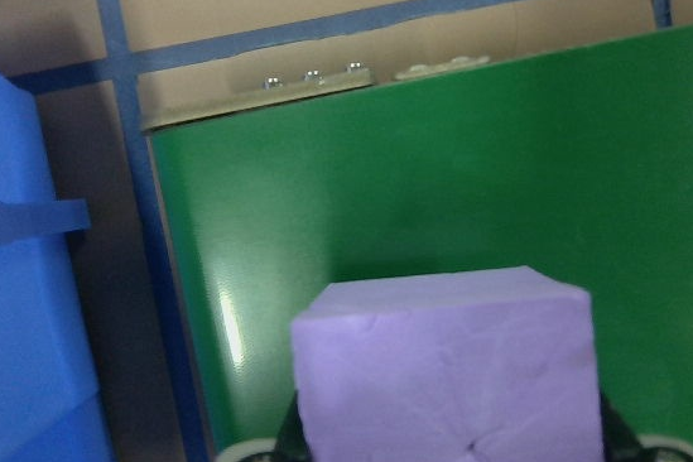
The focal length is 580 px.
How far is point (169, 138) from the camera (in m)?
0.189
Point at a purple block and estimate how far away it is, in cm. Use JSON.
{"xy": [446, 381], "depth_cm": 12.6}
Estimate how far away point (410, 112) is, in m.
0.189
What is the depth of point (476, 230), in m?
0.189
